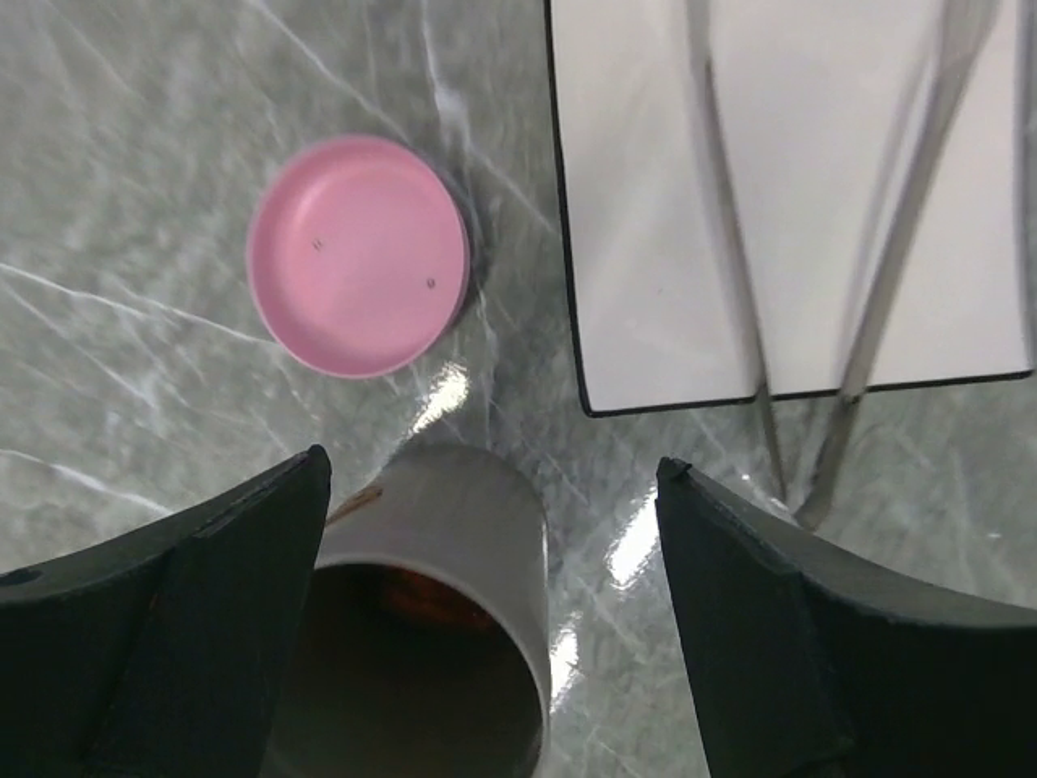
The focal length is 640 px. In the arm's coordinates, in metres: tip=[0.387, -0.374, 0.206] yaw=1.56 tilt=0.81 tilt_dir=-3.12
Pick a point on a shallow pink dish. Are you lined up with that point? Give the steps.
Shallow pink dish: pixel (358, 242)
Where the gripper would land, going straight down: (520, 401)
Gap right in the picture: about -0.082 m
Gap up in the picture: about 0.080 m
Picture right, in the arm's axes = (cos(yaw), sin(yaw)) = (cos(1.56), sin(1.56)) = (0.011, 1.000)
Picture up, in the arm's axes = (-sin(yaw), cos(yaw)) = (-1.000, 0.011)
Move = gap right * picture right + gap up * picture up = -0.082 * (0.011, 1.000) + 0.080 * (-1.000, 0.011) = (-0.081, -0.081) m
Goal = tip + move = (0.387, -0.374) + (-0.081, -0.081) = (0.306, -0.455) m
Length of the move = sqrt((-0.081)^2 + (-0.081)^2) = 0.115 m
Lined up (within 0.02 m)? 0.115 >= 0.02, so no
